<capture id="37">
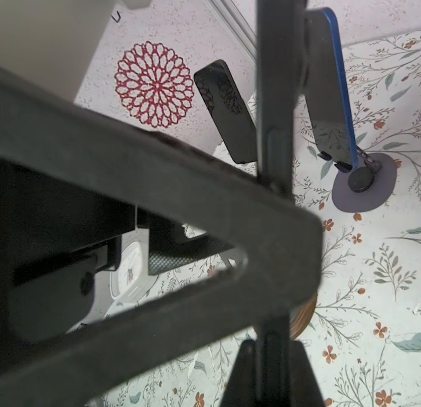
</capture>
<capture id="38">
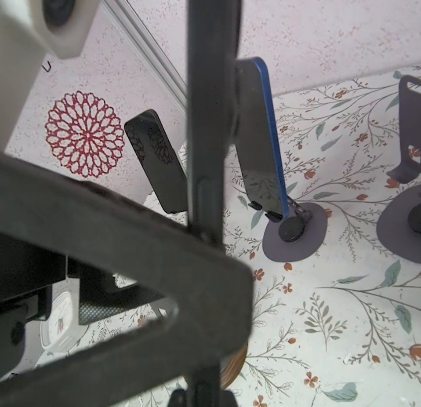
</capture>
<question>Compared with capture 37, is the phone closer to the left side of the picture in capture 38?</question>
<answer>yes</answer>
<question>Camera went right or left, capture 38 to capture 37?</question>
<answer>left</answer>
